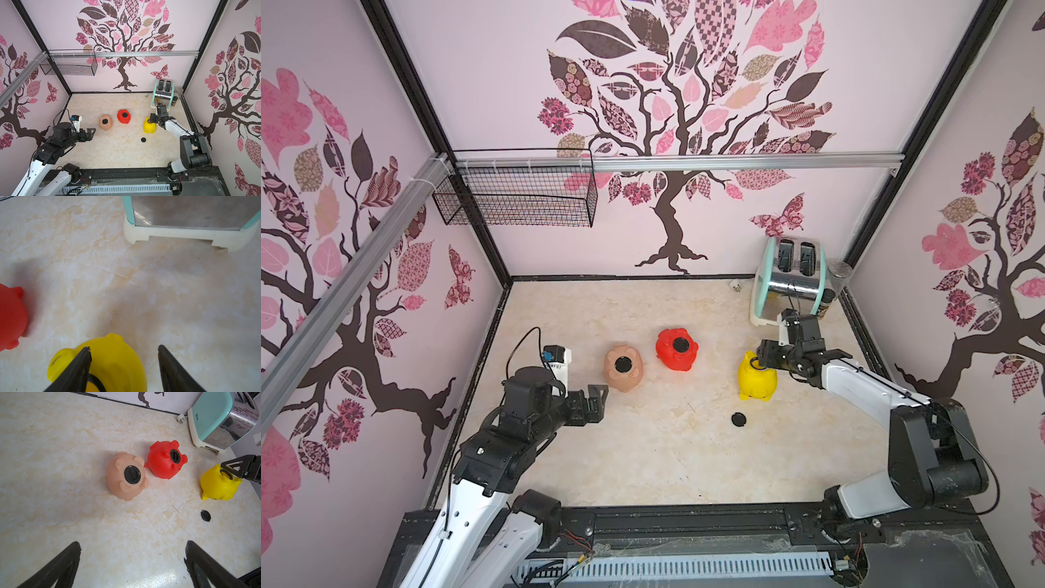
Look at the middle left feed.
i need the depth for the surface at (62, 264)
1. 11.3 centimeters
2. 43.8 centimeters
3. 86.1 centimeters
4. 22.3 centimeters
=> 4
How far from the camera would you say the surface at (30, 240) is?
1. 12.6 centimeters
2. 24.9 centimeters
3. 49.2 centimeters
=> 2
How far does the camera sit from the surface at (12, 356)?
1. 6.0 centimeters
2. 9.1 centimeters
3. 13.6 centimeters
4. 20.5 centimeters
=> 4
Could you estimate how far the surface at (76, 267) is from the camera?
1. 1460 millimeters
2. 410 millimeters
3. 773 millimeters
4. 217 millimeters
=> 4
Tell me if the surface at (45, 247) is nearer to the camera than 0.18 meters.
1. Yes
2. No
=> 2
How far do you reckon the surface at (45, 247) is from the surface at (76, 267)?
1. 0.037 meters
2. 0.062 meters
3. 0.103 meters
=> 3
